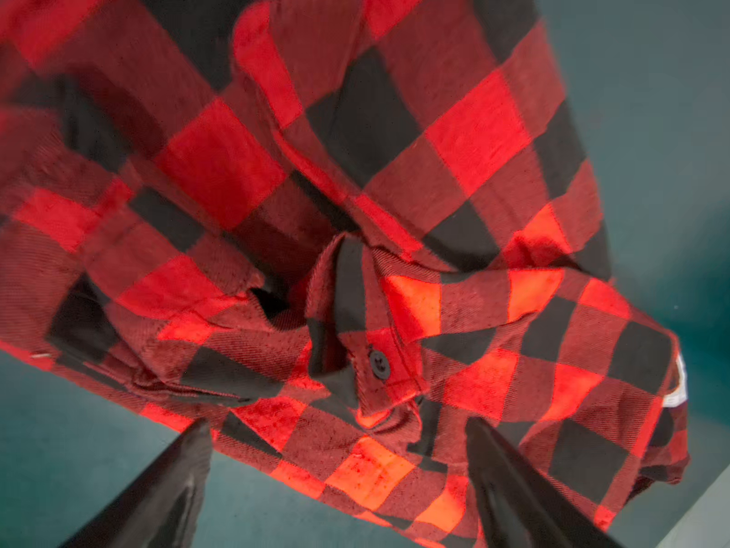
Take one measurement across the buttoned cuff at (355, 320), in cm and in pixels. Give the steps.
Actual span ≈ 6.6 cm
Edges: (324, 252), (395, 407)
Apparent span = √((395 - 324)² + (407 - 252)²) = 170 px
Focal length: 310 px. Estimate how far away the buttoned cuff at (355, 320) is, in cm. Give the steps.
Distance = focal length · actual span / apparent span = 310 · 6.6 / 170 = 12.0 cm
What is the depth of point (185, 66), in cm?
11.0
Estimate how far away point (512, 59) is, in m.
0.142
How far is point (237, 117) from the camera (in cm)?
12.0
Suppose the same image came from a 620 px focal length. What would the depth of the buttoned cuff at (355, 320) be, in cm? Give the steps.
Distance = focal length · actual span / apparent span = 620 · 6.6 / 170 = 24.1 cm
